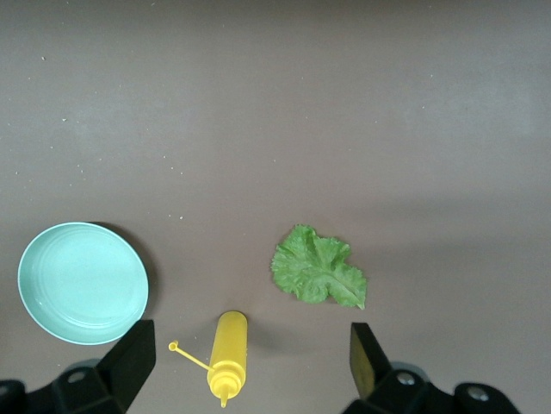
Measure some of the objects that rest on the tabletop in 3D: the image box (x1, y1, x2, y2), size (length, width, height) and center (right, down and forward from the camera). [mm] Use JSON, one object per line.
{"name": "yellow squeeze bottle", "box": [169, 311, 247, 407], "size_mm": [101, 42, 157], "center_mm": [-87, 186, 467]}
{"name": "green lettuce leaf", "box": [271, 225, 367, 309], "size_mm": [160, 109, 20], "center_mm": [76, 100, 522]}

